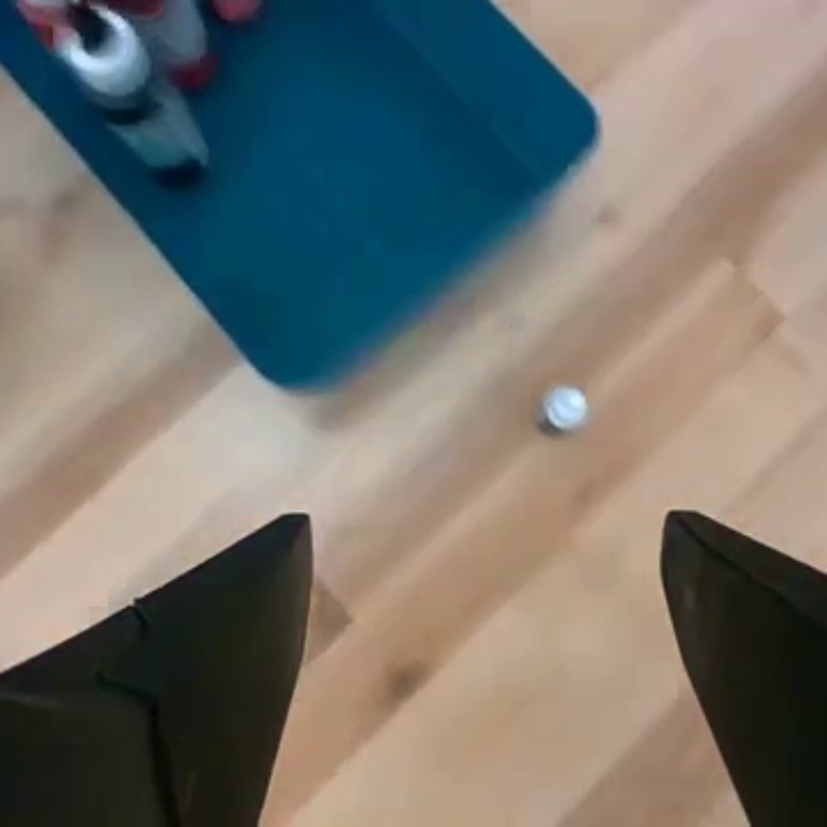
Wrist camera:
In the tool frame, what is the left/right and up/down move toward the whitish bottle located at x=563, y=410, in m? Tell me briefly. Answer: Go 0.051 meters to the right and 0.054 meters down.
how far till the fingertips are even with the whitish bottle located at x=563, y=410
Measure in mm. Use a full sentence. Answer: Depth-wise, along the approach, the whitish bottle located at x=563, y=410 lies in front of the fingers by 220 millimeters.
